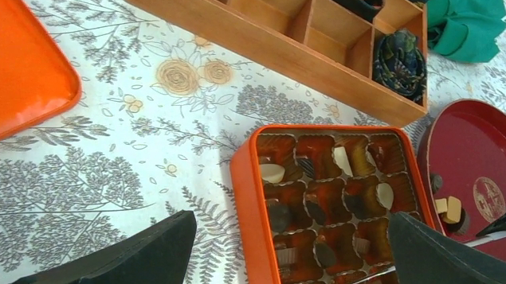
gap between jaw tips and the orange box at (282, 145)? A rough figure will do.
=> around 0.17 m
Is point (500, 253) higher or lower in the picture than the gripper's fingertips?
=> lower
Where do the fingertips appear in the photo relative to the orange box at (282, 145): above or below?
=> below
